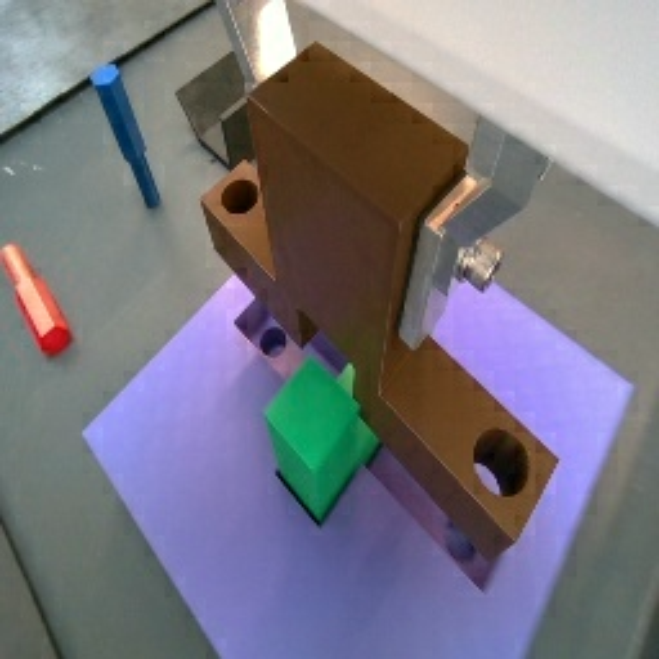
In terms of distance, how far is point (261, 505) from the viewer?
21.2cm

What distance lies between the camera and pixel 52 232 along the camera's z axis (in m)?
0.383

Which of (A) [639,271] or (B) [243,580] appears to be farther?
(A) [639,271]

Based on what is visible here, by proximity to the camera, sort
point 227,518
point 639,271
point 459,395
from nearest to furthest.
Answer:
1. point 459,395
2. point 227,518
3. point 639,271

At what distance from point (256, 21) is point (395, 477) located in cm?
18.7

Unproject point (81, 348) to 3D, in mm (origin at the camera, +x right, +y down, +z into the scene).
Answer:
(-196, 10, 325)

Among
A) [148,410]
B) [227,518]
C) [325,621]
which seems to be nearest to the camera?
[325,621]

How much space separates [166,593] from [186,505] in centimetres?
6.5

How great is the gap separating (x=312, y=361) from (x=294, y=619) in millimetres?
92

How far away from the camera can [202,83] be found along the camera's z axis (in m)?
0.422

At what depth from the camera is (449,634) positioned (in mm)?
185

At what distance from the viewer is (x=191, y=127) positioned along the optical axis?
0.443 meters

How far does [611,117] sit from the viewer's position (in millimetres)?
54

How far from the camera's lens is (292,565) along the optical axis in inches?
7.85

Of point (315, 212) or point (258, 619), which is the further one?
point (258, 619)

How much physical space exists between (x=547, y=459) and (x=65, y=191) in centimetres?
45.3

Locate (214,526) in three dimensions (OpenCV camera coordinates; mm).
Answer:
(-55, 76, 209)

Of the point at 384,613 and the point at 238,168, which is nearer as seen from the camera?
the point at 384,613

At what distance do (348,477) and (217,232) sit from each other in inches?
4.85

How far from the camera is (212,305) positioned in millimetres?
269

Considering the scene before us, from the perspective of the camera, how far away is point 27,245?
1.237 ft

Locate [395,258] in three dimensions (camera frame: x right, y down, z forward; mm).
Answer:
(21, -16, 114)

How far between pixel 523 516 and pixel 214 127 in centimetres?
40.4
